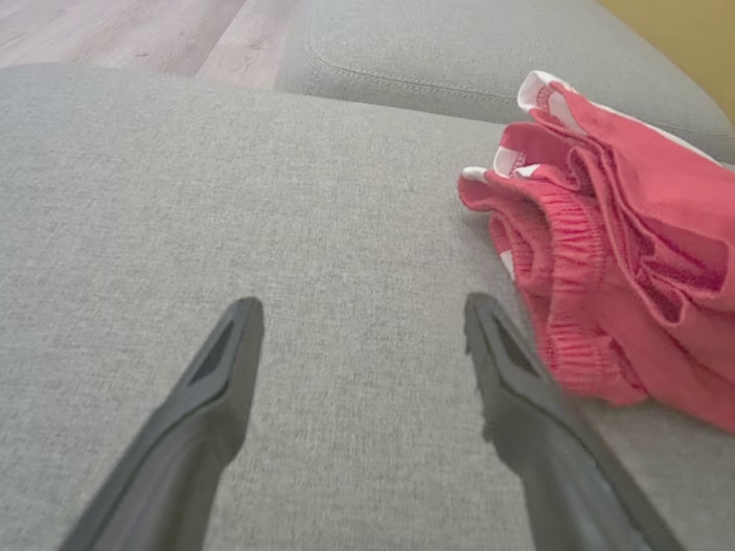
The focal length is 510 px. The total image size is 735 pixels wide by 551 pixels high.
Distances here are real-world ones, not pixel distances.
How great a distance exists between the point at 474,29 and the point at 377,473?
585 millimetres

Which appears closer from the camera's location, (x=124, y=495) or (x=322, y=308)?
(x=124, y=495)

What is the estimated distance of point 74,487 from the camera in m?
0.145

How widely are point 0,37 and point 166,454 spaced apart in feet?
5.095

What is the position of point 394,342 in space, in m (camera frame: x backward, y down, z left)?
(-0.199, 0.026, -0.010)

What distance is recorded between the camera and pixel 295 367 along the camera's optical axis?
7.24 inches

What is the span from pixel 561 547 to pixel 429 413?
4.44 inches

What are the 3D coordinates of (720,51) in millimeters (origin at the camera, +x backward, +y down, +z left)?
(-705, -317, -499)

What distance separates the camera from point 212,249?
22.2 cm

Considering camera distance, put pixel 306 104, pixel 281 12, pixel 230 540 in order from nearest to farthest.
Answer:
1. pixel 230 540
2. pixel 306 104
3. pixel 281 12

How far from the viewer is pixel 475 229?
10.26 inches

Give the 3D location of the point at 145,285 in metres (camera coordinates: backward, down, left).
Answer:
(-0.202, 0.004, 0.088)

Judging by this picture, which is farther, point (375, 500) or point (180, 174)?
point (180, 174)

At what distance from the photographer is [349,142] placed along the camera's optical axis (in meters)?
0.319

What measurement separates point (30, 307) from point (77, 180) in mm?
87

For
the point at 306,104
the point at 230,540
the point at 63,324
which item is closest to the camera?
the point at 230,540

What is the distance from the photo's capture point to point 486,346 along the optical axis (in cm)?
9.2

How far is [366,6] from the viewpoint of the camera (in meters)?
0.627

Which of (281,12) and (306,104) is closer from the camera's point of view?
(306,104)

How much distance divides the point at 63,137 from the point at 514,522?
11.45 inches

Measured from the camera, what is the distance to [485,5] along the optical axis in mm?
680

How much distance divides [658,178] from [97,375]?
22.3cm

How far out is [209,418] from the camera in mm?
76
